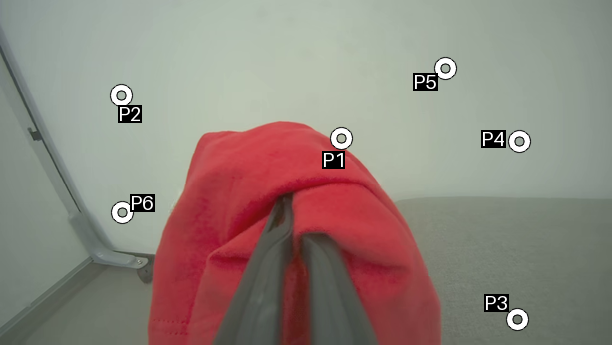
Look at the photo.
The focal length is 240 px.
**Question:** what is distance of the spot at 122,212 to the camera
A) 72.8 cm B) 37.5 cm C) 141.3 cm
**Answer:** A

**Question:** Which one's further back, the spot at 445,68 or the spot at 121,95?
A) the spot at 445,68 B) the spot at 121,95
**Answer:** B

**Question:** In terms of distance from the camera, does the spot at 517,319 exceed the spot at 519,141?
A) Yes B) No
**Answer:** B

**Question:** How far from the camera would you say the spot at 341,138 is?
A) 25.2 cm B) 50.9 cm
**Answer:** B

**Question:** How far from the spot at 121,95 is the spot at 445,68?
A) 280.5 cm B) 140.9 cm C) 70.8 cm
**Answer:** C

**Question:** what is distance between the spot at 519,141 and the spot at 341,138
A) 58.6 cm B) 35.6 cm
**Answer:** B

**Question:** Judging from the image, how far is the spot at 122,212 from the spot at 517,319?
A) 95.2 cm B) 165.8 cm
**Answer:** A

